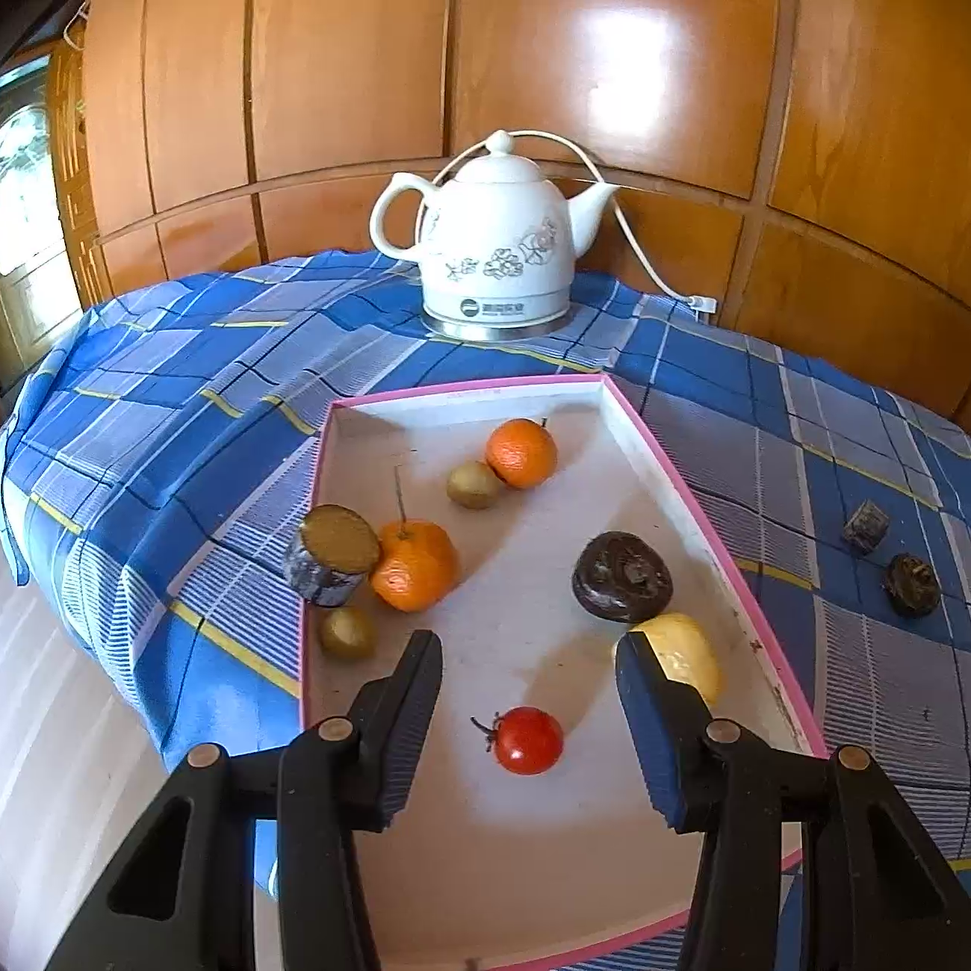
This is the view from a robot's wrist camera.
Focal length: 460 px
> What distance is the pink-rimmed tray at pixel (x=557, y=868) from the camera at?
133 millimetres
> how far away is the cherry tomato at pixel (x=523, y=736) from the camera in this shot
147 millimetres
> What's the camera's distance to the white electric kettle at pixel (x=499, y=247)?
336 millimetres
